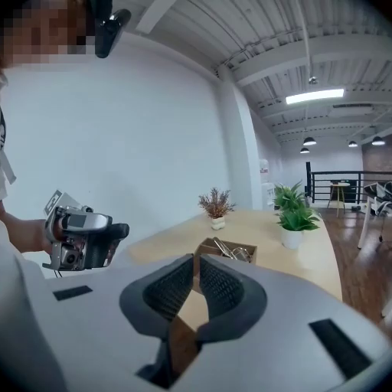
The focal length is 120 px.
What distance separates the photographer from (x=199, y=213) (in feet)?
3.764

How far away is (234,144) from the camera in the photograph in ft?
4.836

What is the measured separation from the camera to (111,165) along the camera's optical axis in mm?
638

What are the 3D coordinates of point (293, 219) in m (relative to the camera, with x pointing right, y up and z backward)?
(0.382, -0.091, -0.368)

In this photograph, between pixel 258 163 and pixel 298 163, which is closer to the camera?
pixel 258 163

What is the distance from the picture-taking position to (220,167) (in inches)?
55.05

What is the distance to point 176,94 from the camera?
3.113ft

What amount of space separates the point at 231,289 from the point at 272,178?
13.049ft

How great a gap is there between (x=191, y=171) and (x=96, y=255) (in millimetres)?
1005

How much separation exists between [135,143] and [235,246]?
34.53 inches

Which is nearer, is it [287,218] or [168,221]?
[287,218]

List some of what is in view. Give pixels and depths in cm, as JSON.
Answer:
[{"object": "green potted plant", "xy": [293, 217], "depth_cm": 36.7}]

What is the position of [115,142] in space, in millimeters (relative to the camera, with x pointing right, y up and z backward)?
(-538, 360, -648)

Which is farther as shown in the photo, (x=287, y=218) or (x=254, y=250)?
(x=287, y=218)

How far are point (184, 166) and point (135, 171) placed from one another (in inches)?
17.32

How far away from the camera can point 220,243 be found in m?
0.357

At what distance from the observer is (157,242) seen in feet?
2.285

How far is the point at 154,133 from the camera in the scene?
83.5cm
